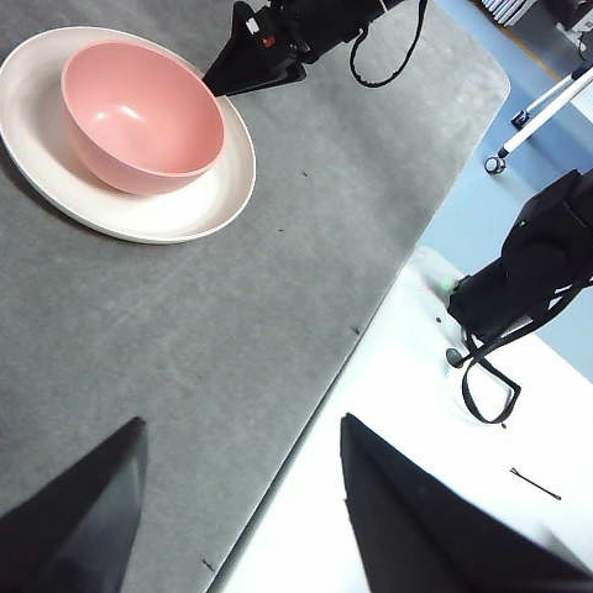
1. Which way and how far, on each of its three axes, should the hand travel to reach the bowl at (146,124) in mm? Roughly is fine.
left: 81 millimeters, up: 43 millimeters and forward: 371 millimeters
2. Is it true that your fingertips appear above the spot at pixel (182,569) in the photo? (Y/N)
Y
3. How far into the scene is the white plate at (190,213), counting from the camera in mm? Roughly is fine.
roughly 442 millimeters
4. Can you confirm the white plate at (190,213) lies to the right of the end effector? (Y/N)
N
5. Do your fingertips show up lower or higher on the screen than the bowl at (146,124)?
lower
